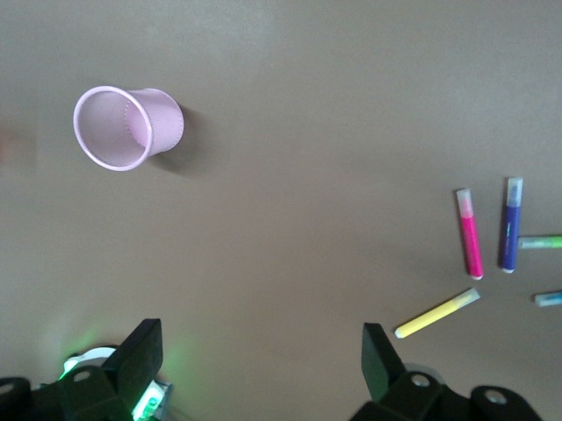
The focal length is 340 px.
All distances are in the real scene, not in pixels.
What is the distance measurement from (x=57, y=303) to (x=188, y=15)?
20.39 inches

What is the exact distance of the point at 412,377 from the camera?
4.15 inches

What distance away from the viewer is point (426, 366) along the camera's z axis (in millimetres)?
537

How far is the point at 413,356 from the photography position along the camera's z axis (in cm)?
53.4

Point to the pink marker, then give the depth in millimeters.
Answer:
[469, 244], 448 millimeters

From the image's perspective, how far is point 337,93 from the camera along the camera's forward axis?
412 mm

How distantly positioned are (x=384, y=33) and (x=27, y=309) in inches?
28.28

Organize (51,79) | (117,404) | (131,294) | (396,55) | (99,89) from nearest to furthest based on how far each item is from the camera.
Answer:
(117,404), (99,89), (396,55), (51,79), (131,294)

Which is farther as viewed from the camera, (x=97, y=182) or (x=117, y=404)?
(x=97, y=182)

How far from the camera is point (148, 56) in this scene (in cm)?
42.5

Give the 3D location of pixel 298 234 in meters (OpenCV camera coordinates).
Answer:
(0.021, 0.029, 0.485)

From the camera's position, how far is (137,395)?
129 mm

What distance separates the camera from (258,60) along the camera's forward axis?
1.345 feet

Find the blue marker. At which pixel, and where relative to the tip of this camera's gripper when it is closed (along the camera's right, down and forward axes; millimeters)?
(548, 300), offset (375, 57, 300)

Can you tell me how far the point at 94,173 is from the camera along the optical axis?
1.614ft

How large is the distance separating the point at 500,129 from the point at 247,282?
39.7 cm

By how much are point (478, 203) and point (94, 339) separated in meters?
0.663

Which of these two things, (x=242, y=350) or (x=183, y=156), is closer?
(x=183, y=156)

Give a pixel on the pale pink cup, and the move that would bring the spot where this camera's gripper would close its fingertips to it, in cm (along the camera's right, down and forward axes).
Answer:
(128,128), offset (-19.8, -17.8, 29.1)

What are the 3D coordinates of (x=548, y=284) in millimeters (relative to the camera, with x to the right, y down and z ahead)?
(364, 97, 464)
